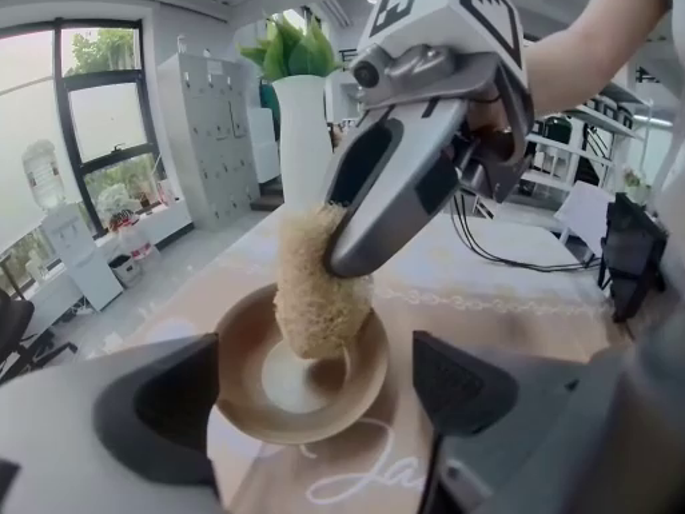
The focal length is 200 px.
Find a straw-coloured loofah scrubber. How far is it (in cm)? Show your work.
Location: (321, 310)
Opposite edges: (278, 282), (370, 282)
Size in pixels = 370 - 278 = 92 px
Actual size ≈ 5.4 cm
Distance from the camera = focal length × actual size / size in pixels = 200 × 5.4 / 92 = 11.7 cm
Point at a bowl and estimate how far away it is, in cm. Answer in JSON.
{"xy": [279, 398], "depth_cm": 11.7}
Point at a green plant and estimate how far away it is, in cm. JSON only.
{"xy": [289, 51], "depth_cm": 18.9}
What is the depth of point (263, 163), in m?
2.65
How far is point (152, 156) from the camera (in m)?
1.84
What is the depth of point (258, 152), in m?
2.51
